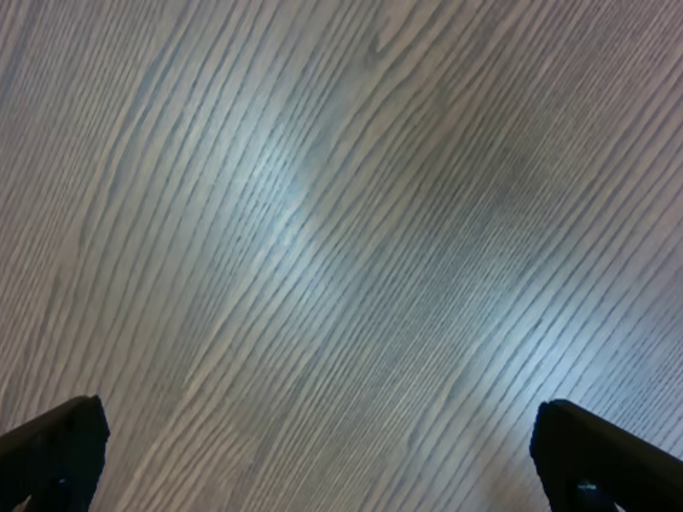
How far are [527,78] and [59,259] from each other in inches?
13.52

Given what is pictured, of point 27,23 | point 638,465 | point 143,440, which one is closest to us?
point 638,465

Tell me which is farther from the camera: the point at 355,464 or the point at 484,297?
the point at 355,464

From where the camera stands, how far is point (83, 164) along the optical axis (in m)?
0.310

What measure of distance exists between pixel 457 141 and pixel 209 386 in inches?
9.80

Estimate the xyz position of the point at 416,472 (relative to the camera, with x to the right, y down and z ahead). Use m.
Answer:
(0.057, 0.166, 0.356)

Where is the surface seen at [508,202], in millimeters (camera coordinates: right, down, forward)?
(110, -35, 311)

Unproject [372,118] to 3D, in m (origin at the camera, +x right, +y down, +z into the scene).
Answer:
(0.020, -0.089, 0.301)

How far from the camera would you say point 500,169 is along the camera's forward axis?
0.307 metres

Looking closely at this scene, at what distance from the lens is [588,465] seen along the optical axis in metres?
0.079

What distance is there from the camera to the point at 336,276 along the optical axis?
0.324 m

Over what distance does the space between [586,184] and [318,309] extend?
19.7cm

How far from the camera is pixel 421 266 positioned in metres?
0.321

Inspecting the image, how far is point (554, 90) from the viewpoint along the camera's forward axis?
0.971ft

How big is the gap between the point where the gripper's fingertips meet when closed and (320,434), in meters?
0.275

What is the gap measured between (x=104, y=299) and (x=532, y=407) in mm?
323

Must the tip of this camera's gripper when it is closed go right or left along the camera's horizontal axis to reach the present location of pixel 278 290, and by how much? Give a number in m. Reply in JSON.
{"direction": "left", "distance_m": 0.040}

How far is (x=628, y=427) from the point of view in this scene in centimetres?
34.4

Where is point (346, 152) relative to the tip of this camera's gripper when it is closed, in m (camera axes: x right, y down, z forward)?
(0.008, -0.103, 0.211)

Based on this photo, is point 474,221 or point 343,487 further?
point 343,487

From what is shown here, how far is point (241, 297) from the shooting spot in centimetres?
32.8

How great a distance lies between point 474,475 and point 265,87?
0.321 meters

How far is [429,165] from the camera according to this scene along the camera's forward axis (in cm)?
30.7

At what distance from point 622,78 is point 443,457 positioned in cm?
28.7

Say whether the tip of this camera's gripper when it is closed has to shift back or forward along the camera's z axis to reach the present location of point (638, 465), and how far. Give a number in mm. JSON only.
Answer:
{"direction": "back", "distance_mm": 27}

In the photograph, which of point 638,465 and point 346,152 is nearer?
point 638,465

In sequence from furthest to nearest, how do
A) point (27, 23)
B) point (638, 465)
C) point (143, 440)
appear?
point (143, 440) → point (27, 23) → point (638, 465)
